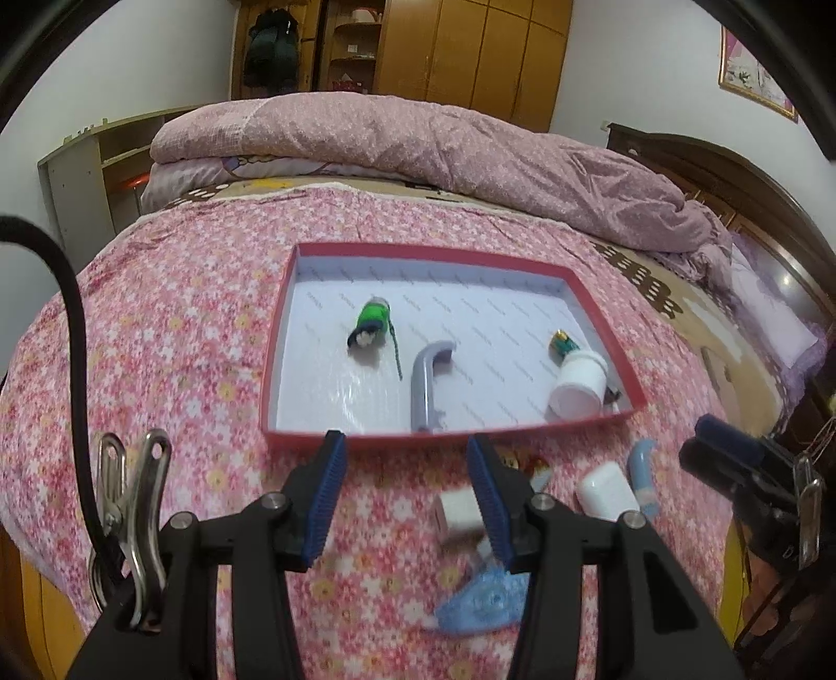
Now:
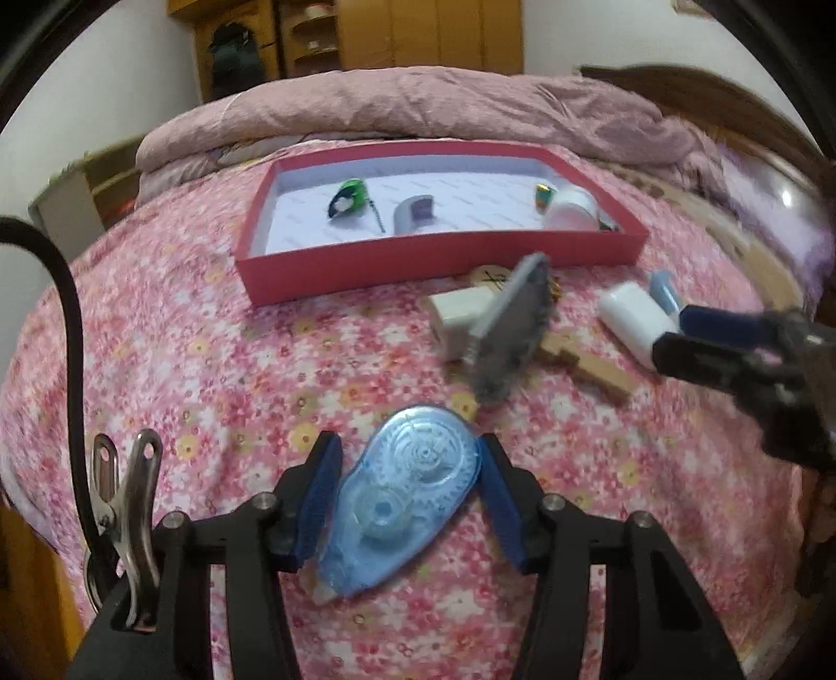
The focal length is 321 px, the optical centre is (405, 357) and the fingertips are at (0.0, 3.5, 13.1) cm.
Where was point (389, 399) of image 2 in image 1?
[393, 569]
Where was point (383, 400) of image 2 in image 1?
[389, 569]
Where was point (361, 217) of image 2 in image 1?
[381, 349]
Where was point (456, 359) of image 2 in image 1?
[450, 545]
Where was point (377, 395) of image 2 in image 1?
[384, 564]
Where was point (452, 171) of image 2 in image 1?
[476, 284]
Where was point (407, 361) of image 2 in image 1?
[410, 537]
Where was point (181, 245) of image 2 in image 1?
[188, 321]
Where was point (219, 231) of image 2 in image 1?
[230, 323]
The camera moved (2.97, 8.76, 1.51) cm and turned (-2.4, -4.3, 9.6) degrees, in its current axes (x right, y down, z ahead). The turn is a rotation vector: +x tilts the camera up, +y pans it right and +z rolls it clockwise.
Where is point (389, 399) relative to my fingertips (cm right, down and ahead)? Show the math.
Match in image 1: (393, 569)
Lens distortion: too large to triangulate
Depth: about 13.3 cm
Right of the camera = (x - centre x) * depth / focal length = (389 - 405) * 13.3 / 321 = -0.7 cm
Down from the camera = (y - centre y) * depth / focal length = (399 - 357) * 13.3 / 321 = 1.7 cm
Offset = (right, down, depth) - fingertips = (-0.7, 1.7, 13.3) - (0.0, 3.5, 13.1) = (-0.7, -1.8, 0.2) cm
Between the fingers? maybe
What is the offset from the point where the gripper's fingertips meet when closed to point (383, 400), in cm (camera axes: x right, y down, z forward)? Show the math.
Match in image 1: (389, 569)
Lens distortion: too large to triangulate
Depth: about 13.3 cm
Right of the camera = (x - centre x) * depth / focal length = (383 - 405) * 13.3 / 321 = -0.9 cm
Down from the camera = (y - centre y) * depth / focal length = (400 - 357) * 13.3 / 321 = 1.8 cm
Offset = (right, down, depth) - fingertips = (-0.9, 1.8, 13.3) - (0.0, 3.5, 13.1) = (-0.9, -1.7, 0.2) cm
Between the fingers? maybe
